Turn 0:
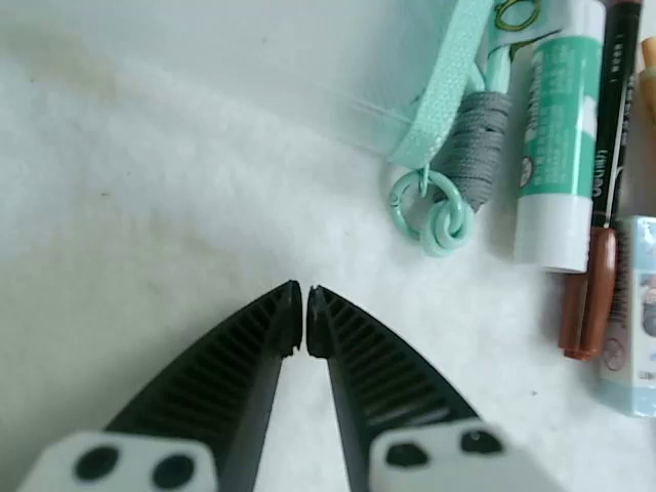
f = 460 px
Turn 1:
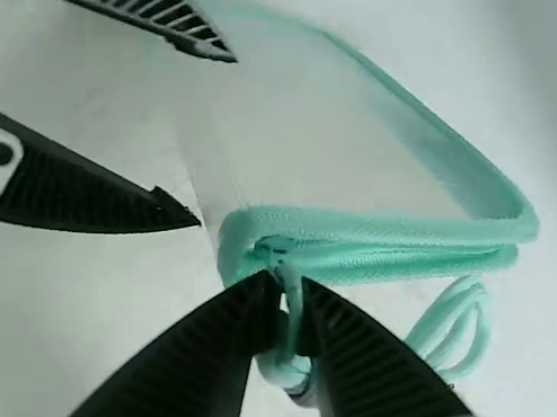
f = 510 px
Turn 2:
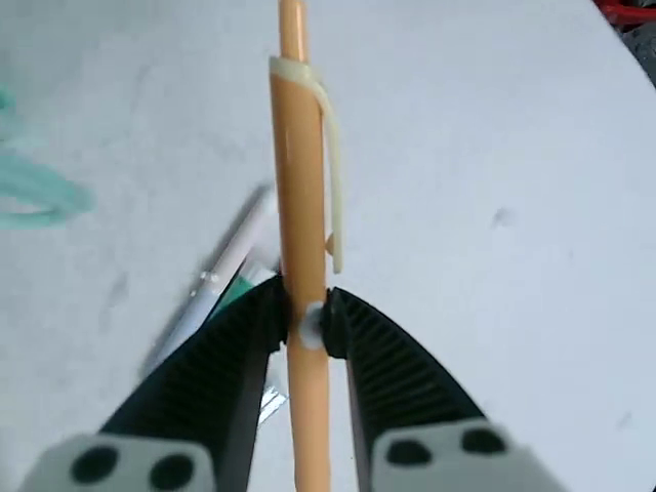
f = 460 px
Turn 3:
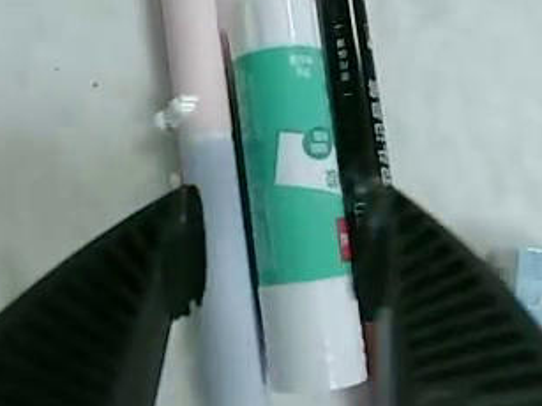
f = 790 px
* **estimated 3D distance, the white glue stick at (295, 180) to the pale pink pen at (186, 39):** 4.3 cm
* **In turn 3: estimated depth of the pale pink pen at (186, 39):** 17.9 cm
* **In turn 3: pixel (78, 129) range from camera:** 18.2 cm
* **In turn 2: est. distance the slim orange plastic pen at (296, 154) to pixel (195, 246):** 16.6 cm
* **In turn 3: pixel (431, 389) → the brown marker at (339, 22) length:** 10.4 cm
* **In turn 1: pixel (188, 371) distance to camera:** 9.4 cm
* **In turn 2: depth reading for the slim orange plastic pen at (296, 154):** 11.9 cm
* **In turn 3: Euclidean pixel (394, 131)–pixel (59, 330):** 10.2 cm
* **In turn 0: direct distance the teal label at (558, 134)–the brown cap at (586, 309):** 5.3 cm
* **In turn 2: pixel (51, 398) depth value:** 25.5 cm
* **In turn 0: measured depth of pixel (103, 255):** 13.5 cm
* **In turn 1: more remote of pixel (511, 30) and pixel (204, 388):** Pixel (511, 30)
